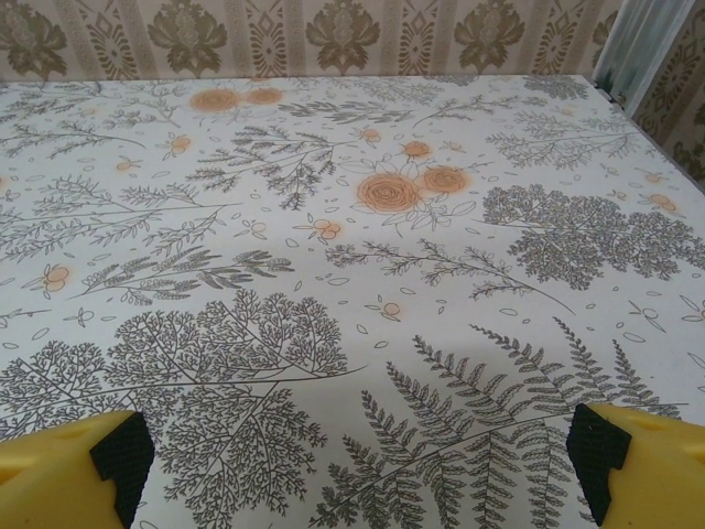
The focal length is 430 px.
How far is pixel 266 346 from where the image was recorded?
197 mm

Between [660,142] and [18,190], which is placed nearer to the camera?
[18,190]

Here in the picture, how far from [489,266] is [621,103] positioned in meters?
0.334

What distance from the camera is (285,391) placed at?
0.600ft

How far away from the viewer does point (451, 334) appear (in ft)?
0.673

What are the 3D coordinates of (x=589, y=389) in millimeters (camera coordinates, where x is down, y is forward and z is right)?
(55, 187, 103)

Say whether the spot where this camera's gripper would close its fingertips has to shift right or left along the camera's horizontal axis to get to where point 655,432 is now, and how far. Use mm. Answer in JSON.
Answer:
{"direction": "right", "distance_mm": 52}

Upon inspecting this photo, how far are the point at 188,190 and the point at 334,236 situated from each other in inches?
4.03

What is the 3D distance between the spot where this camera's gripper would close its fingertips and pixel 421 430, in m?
0.090

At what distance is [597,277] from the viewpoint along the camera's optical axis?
0.762 ft

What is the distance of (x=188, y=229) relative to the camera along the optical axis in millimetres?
249

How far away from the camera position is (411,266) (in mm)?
234

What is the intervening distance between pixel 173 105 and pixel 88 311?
0.681 feet

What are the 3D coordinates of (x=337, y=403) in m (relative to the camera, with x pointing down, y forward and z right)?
(0.058, 0.180, -0.008)

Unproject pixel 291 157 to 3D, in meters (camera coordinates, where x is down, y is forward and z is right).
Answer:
(-0.075, 0.302, -0.045)

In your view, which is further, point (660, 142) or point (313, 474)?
point (660, 142)

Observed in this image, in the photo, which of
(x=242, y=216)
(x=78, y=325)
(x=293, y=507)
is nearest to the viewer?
(x=293, y=507)

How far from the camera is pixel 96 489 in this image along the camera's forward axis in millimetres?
76

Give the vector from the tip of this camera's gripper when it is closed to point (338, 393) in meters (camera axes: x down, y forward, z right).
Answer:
(0.020, 0.090, -0.008)

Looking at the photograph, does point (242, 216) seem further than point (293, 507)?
Yes

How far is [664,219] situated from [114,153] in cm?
36.8

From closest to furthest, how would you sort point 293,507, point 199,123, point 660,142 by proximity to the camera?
point 293,507, point 199,123, point 660,142

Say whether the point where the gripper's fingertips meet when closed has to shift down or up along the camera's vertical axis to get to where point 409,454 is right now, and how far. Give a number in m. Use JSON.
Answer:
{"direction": "down", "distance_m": 0.038}

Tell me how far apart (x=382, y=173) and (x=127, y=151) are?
0.181 metres

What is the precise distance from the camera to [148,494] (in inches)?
6.07

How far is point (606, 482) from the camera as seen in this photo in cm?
8.2

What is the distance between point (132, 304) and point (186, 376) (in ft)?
0.174
